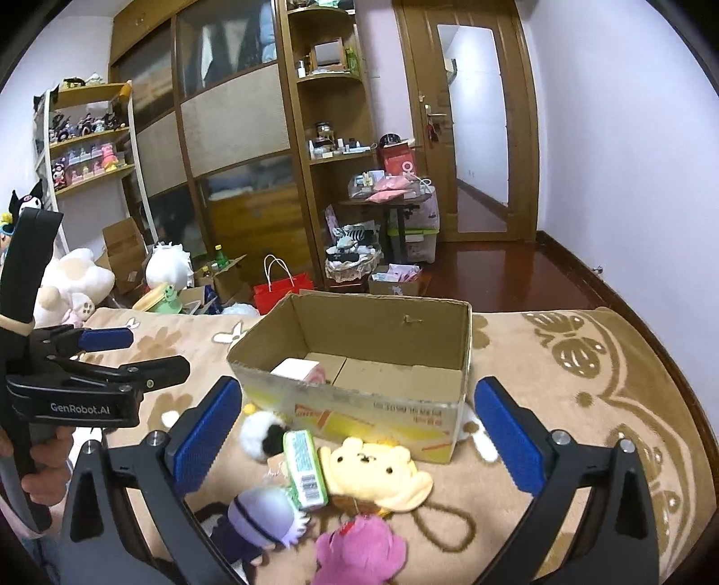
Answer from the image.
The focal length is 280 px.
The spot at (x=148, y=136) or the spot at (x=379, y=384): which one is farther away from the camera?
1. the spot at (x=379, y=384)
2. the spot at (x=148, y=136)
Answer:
2
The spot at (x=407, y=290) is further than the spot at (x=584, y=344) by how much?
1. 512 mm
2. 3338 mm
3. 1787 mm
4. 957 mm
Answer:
4
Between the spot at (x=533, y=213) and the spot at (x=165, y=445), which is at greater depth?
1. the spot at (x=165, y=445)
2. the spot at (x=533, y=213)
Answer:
2
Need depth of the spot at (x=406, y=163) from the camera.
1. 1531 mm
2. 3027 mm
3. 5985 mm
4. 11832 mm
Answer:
1
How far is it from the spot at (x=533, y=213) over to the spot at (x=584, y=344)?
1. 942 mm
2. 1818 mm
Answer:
2
